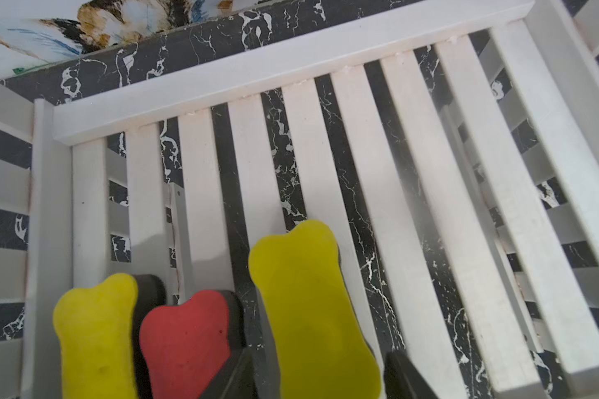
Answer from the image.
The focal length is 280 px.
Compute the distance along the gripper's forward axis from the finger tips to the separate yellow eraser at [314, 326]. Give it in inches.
0.6
